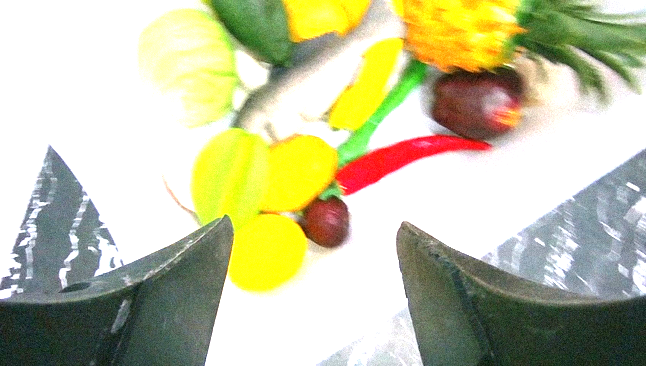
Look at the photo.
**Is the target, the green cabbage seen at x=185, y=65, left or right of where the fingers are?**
left

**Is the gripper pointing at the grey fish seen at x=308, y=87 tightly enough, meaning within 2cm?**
no

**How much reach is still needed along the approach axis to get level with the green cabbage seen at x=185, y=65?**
about 15.0cm

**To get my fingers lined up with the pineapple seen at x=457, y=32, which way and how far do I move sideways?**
11.2cm right

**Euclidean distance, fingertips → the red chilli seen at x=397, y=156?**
about 20.2cm

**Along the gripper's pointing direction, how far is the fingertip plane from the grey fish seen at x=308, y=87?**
about 17.6cm

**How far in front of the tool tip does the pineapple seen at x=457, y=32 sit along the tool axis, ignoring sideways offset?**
about 17.9cm

